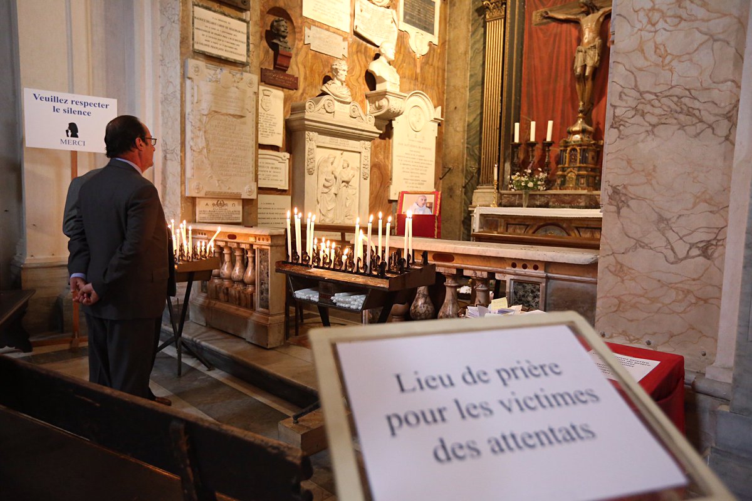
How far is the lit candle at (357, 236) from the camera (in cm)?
300.8
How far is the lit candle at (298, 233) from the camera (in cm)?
319.1
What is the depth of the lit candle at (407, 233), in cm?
287.1
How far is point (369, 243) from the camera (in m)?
2.813
